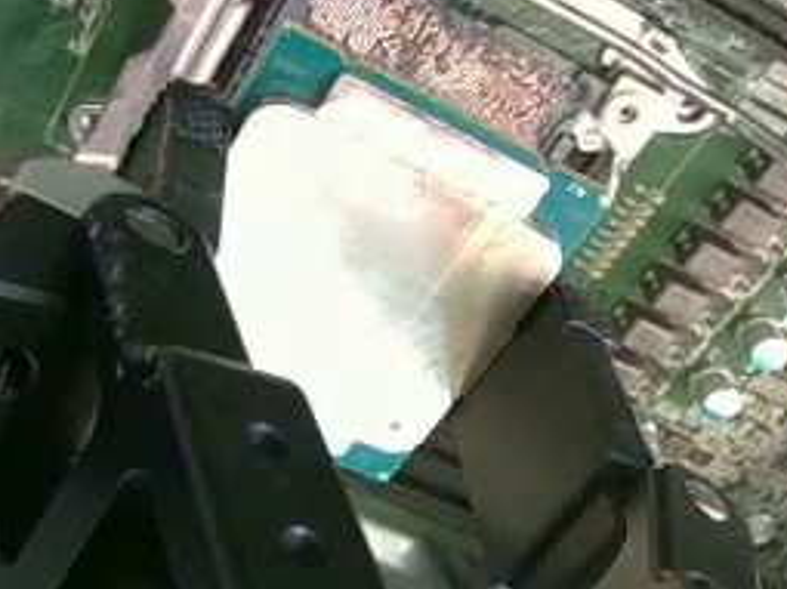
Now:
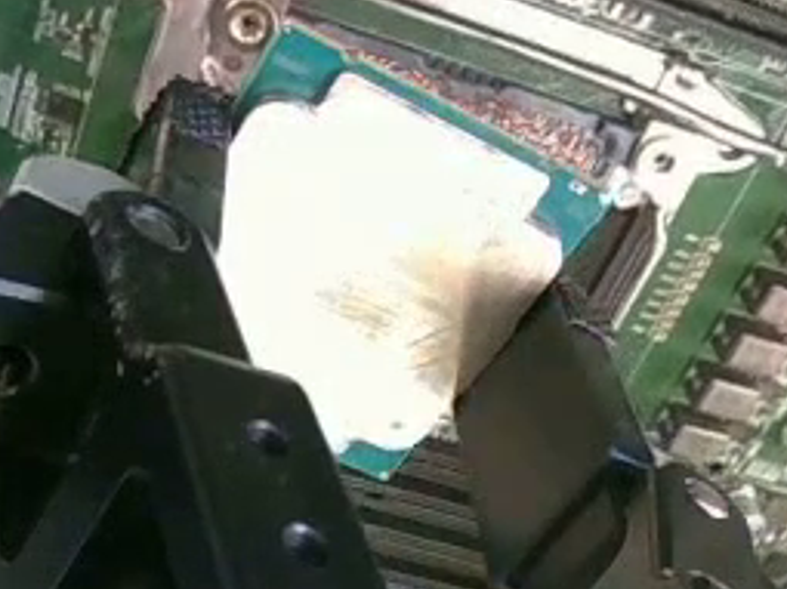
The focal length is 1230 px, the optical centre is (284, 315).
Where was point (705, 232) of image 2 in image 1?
[652, 185]
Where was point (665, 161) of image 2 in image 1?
[628, 114]
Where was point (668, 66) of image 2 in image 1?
[645, 28]
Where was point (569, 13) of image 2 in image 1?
out of view
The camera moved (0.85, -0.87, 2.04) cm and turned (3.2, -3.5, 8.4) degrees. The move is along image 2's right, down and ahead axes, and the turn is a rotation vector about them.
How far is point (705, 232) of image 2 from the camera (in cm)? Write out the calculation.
Same point in image 1: (652, 185)
Lens distortion: small
Corrected for the turn = (652, 185) rotated by (-3.2, 3.5, -8.4) degrees = (714, 193)
Shift in y = 193 - 232 = -39 px
Pixels from centre = 193 - 315 = -122 px
Depth = (focal length * move down - pixels from centre * move ahead) / shift = (1230 * (-0.87) - (-122) * 2.04) / (-39) = (-1070.1 - (-248.88)) / (-39) = -821.22 / (-39) = 21.1 cm
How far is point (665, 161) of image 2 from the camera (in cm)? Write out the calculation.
Same point in image 1: (628, 114)
Lens distortion: small
Corrected for the turn = (628, 114) rotated by (-3.2, 3.5, -8.4) degrees = (678, 127)
Shift in y = 127 - 161 = -34 px
Pixels from centre = 127 - 315 = -188 px
Depth = (focal length * move down - pixels from centre * move ahead) / shift = (1230 * (-0.87) - (-188) * 2.04) / (-34) = (-1070.1 - (-383.52)) / (-34) = -686.58 / (-34) = 20.2 cm
